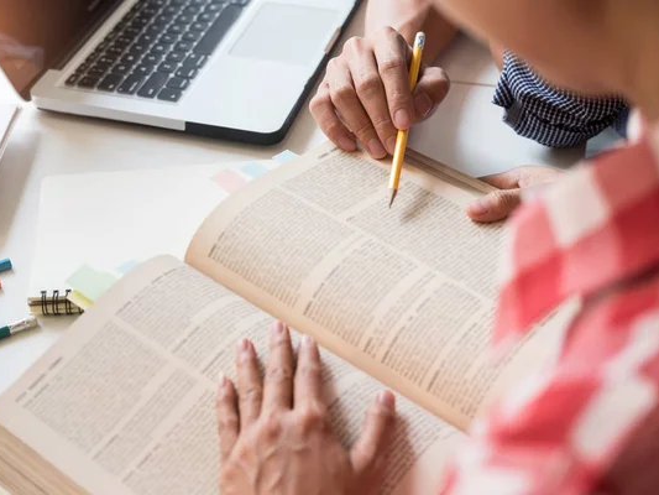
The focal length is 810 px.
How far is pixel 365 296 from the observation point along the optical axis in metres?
0.68

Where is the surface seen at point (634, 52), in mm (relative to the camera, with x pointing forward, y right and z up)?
(401, 151, 96)

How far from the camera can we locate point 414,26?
3.23 ft

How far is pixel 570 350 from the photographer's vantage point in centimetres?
36

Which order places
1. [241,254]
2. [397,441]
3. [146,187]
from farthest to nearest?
[146,187] > [241,254] > [397,441]

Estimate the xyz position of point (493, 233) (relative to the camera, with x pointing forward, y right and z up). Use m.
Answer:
(0.74, 0.15, 0.01)

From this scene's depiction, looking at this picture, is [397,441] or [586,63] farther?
[397,441]

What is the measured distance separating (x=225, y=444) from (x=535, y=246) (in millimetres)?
311

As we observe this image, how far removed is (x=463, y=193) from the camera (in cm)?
78

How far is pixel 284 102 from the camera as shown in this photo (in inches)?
36.6

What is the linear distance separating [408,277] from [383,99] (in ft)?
0.75

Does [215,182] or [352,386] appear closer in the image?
[352,386]

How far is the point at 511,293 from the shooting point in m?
0.41

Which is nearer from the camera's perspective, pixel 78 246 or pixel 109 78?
pixel 78 246

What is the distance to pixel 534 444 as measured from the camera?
1.15 ft

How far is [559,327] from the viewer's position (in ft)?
2.10

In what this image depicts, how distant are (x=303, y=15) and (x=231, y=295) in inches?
19.8

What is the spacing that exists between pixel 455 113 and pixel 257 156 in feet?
0.76

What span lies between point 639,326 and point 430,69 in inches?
22.9

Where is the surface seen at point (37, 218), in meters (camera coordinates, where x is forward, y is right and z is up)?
(0.84, -0.31, 0.03)

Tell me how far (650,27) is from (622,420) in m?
0.19

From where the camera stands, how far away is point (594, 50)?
41 cm

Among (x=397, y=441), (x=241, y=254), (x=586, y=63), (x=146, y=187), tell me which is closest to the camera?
(x=586, y=63)
